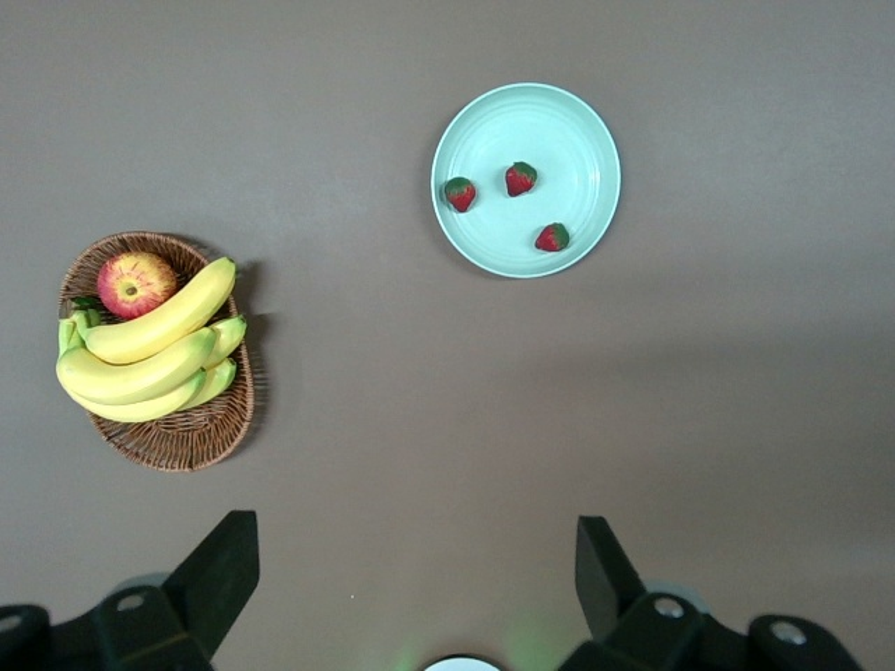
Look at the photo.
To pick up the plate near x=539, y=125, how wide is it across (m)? 0.200 m
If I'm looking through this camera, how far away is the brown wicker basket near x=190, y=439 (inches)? 25.4 in
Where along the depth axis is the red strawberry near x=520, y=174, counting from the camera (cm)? 55.7 cm
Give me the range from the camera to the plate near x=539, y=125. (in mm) 574 mm
